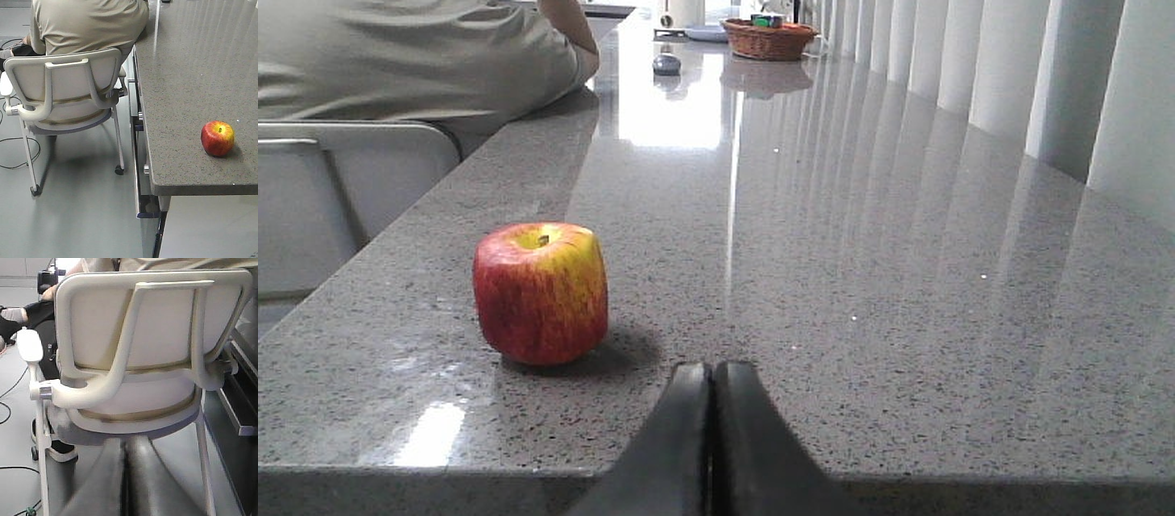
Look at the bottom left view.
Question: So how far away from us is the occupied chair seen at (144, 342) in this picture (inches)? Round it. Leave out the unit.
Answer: 33

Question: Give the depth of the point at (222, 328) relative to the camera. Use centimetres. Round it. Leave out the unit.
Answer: 88

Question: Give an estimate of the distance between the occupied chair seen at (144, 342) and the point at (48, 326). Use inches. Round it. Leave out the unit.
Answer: 21

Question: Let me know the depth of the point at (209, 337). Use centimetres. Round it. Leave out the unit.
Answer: 88

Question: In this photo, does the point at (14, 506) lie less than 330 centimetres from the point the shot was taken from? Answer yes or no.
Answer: Yes.

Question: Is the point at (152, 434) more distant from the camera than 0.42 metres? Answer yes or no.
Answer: Yes.

